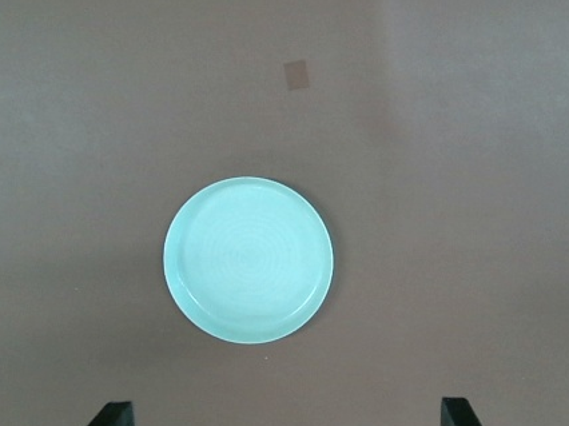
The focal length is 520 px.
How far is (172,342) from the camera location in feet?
1.98

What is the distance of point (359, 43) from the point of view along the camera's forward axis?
54.7 cm

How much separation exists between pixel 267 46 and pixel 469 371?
42.9 centimetres

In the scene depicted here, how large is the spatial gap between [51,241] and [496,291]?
50.3 cm

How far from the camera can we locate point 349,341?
586 mm

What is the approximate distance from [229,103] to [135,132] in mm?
107

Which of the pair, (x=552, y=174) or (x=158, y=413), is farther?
(x=158, y=413)

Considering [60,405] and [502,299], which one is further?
[60,405]

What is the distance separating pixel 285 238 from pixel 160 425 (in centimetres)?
26.7

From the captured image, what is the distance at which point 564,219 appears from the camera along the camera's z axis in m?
0.55

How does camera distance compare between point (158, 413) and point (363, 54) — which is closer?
point (363, 54)

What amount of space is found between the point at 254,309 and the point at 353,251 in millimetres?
129

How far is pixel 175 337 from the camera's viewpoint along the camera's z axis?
1.972 ft

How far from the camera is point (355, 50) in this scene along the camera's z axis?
21.58 inches

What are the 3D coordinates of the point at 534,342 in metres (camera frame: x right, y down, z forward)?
(0.287, 0.148, 0.570)

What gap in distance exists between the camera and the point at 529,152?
546mm

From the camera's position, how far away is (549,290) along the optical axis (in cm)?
56.1

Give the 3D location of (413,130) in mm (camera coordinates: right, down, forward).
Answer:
(140, -90, 553)

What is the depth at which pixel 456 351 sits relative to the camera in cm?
57.8

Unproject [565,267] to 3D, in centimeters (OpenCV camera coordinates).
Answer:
(31.6, 6.1, 55.7)

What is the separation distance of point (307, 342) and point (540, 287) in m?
0.27
